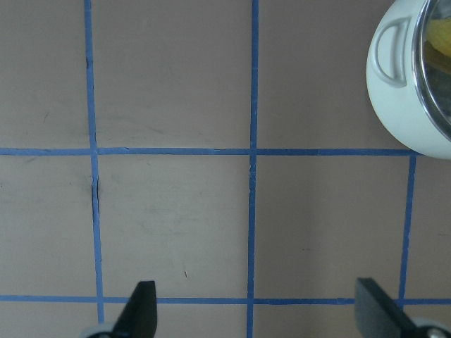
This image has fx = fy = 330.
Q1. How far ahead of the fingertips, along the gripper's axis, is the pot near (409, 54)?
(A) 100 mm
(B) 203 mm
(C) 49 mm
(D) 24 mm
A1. (B)

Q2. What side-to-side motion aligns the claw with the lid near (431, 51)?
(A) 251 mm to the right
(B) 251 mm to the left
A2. (A)

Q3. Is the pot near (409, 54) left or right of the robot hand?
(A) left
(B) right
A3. (B)

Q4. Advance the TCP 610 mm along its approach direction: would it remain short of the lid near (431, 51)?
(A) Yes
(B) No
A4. (B)

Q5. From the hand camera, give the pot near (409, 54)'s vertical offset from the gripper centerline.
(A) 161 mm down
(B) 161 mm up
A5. (B)

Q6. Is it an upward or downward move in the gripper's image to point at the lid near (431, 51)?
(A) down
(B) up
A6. (B)

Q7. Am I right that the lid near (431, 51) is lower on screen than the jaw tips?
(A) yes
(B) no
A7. (B)

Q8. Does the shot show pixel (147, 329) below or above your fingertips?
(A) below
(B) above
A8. (A)

